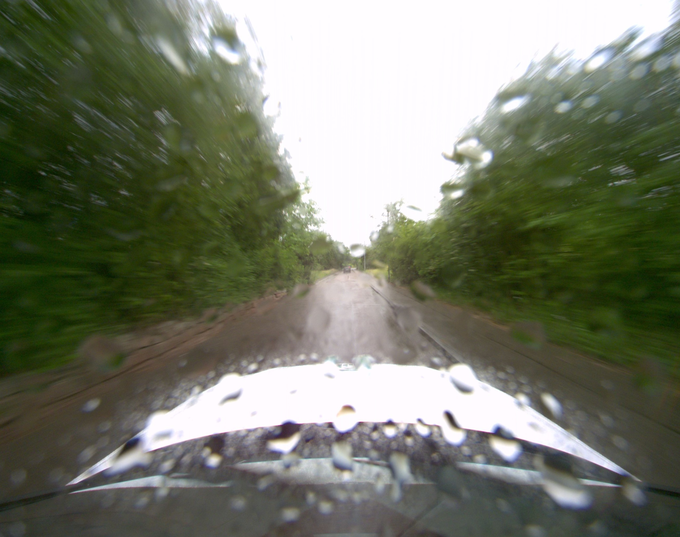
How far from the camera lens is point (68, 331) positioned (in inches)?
110

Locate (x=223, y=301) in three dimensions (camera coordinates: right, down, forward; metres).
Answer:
(-2.83, 0.79, 5.94)

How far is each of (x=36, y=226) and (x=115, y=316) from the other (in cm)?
142

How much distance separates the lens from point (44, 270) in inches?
97.4

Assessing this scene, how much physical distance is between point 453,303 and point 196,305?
7.43 m

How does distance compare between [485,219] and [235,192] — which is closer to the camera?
[235,192]

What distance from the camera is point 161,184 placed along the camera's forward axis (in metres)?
3.38

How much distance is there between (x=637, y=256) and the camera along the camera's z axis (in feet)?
10.9

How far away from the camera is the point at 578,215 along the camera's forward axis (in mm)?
3665

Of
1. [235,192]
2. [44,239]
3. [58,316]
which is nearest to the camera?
[44,239]

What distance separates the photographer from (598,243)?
13.1 ft

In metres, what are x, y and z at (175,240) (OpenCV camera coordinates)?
(-3.05, -0.46, 4.59)

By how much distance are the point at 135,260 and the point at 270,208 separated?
459 centimetres

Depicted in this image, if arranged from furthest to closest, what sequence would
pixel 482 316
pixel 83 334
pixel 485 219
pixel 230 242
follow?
pixel 230 242 > pixel 482 316 > pixel 485 219 > pixel 83 334

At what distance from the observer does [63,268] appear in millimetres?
2784

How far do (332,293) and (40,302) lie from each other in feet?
40.6

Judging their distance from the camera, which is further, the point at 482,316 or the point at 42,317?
the point at 482,316

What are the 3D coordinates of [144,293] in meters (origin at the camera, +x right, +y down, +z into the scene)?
(-3.09, 0.40, 3.92)

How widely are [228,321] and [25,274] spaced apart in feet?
15.7

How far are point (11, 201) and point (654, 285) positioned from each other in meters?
7.77

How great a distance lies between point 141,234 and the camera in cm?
346

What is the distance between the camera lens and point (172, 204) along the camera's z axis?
407 cm

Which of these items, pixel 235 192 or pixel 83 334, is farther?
pixel 235 192
